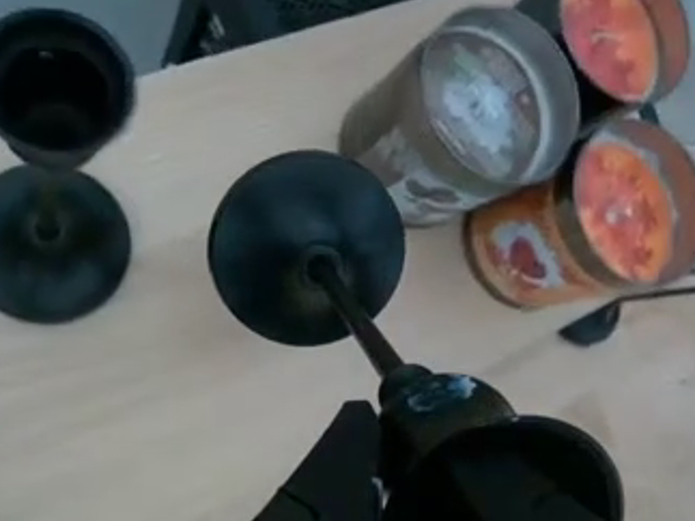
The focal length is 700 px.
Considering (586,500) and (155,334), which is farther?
(155,334)

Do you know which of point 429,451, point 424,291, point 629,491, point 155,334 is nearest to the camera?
point 429,451

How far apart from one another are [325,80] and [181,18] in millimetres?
696

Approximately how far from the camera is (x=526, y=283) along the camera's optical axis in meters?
0.347

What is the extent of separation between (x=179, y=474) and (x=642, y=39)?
292 mm

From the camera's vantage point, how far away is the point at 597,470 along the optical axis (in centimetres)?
8.9

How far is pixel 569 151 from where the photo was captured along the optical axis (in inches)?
11.98

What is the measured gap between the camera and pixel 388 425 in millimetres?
98

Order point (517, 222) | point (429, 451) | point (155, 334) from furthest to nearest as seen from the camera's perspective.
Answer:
point (517, 222), point (155, 334), point (429, 451)

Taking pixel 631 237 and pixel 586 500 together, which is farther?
pixel 631 237

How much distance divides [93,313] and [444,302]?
174 mm

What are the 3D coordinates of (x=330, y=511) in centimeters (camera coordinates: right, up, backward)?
(-0.2, -2.5, -6.9)

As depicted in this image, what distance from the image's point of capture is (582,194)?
30.1 cm

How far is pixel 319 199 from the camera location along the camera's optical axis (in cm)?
18.0

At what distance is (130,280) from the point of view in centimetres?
30.6

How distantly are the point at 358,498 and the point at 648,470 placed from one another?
59.3cm

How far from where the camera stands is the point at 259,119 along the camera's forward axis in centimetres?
34.1

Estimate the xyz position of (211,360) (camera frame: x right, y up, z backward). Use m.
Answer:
(-0.062, -0.046, -0.314)

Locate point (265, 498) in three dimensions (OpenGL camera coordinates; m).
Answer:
(-0.038, -0.110, -0.313)

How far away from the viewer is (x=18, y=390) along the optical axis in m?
0.281

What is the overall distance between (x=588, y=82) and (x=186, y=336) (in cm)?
20.9

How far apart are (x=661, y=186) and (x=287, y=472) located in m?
0.223

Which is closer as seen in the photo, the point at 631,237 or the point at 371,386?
the point at 631,237
